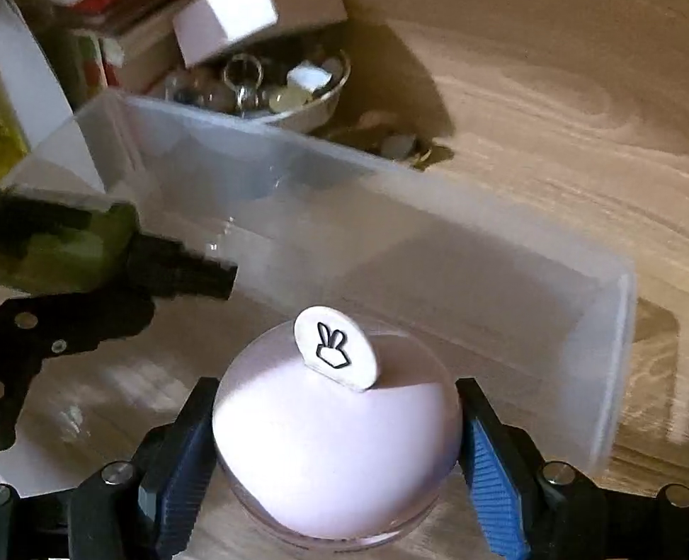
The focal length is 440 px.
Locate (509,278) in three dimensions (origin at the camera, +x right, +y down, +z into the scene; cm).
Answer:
(6.6, -0.1, 16.6)

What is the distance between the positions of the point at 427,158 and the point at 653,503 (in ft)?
0.749

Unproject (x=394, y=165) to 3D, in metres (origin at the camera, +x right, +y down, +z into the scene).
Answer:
(0.017, -0.040, 0.149)

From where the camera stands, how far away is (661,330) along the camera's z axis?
0.613 feet

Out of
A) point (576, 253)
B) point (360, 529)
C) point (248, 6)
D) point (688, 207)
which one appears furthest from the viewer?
point (688, 207)

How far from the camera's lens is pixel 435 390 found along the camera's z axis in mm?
94

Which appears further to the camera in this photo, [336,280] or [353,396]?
[336,280]

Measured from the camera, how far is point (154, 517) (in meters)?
0.062

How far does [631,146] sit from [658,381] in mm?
133

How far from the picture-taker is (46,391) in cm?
17.7

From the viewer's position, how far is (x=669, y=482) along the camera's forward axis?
0.143 m

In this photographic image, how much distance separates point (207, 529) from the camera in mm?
146

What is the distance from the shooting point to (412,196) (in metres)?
0.154

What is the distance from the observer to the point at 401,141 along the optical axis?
258mm

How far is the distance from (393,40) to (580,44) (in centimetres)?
10.9

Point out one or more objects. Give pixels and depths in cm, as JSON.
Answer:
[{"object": "pink domed jar", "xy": [335, 461], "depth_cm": 8.0}]

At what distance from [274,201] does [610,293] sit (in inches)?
5.83

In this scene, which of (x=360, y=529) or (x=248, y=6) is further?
(x=248, y=6)
